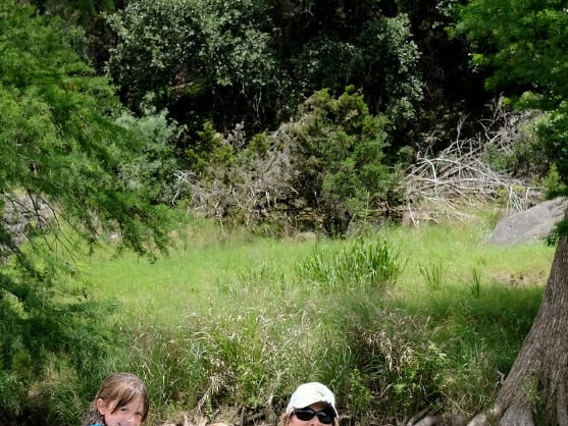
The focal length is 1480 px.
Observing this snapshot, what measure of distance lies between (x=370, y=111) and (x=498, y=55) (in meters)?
18.9

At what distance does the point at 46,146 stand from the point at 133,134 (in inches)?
105

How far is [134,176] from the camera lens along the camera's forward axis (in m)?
27.2

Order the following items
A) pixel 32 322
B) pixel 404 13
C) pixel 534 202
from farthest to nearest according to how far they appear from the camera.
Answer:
1. pixel 404 13
2. pixel 534 202
3. pixel 32 322

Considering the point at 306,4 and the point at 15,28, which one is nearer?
the point at 15,28

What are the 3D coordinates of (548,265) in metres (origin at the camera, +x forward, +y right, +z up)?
(22.93, 4.12, -0.82)

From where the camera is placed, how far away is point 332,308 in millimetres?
18807

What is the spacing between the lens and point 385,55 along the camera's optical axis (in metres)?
37.1

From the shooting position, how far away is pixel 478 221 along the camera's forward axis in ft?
98.6

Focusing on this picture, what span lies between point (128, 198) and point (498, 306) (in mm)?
5256

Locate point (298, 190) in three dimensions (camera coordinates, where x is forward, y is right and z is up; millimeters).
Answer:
(31635, 306, 488)

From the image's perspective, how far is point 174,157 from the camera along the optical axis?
3605 cm

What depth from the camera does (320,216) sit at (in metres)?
31.0

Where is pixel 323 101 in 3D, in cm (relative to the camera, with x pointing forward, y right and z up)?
(3194, 86, 240)

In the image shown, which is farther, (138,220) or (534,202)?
(534,202)

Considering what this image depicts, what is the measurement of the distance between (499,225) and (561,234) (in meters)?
10.4

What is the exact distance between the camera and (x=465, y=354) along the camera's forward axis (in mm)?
18207

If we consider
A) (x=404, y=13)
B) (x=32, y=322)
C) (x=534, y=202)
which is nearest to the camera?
(x=32, y=322)

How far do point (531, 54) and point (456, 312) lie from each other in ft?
13.2

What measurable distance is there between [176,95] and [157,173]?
4.64 meters

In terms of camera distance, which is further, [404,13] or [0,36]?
[404,13]

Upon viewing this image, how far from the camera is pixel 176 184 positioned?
34.1m

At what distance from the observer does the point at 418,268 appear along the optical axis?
22.5 m
